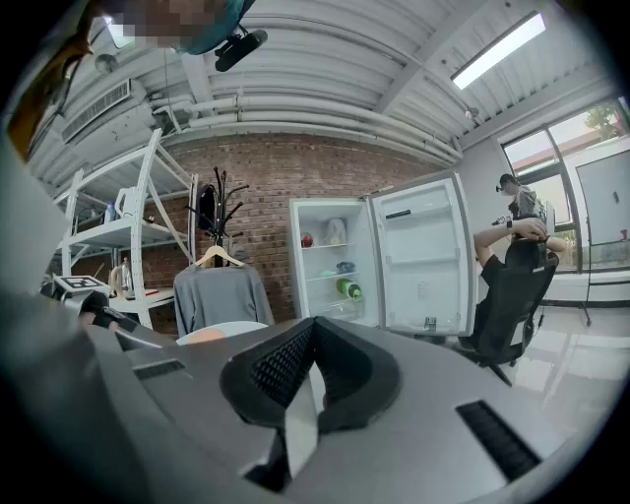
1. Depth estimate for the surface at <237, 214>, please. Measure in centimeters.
Roughly 118.9 centimeters.
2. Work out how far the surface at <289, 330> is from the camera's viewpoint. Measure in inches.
Roughly 3.4 inches.
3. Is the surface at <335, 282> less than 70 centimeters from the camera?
No.
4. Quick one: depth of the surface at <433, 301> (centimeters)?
Roughly 58.6 centimeters.
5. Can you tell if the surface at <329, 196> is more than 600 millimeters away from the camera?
Yes.
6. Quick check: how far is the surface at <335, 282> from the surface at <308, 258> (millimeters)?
Roughly 300 millimeters.
